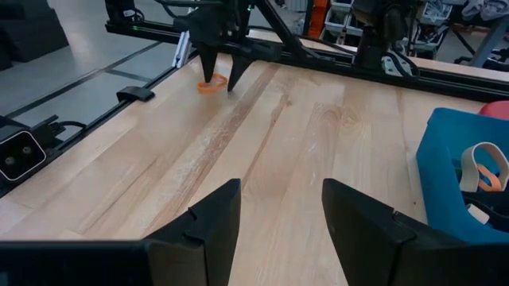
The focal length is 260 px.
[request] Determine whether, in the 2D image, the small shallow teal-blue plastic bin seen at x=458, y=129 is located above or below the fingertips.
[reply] The small shallow teal-blue plastic bin seen at x=458, y=129 appears above the fingertips in the 2D image.
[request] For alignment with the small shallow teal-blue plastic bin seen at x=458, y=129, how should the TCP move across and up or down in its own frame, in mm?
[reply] Shift 250 mm to the right and 42 mm down.
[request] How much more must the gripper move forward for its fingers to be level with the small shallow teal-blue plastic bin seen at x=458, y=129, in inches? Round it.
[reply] Close to 9 in.
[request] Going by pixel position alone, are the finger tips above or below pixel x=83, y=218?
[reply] The finger tips appear above pixel x=83, y=218 in the picture.
